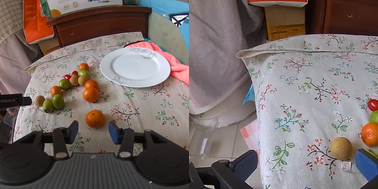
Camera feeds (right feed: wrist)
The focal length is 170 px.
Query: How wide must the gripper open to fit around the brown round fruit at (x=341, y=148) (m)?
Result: Around 0.027 m, I'd say.
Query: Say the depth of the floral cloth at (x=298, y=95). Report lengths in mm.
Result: Roughly 275 mm from the viewpoint.
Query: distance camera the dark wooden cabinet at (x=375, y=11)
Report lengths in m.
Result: Its depth is about 0.361 m.
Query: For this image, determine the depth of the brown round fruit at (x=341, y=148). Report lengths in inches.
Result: That's 7.4 in.
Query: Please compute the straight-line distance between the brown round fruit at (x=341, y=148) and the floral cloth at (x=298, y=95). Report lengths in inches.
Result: It comes to 4.8 in.
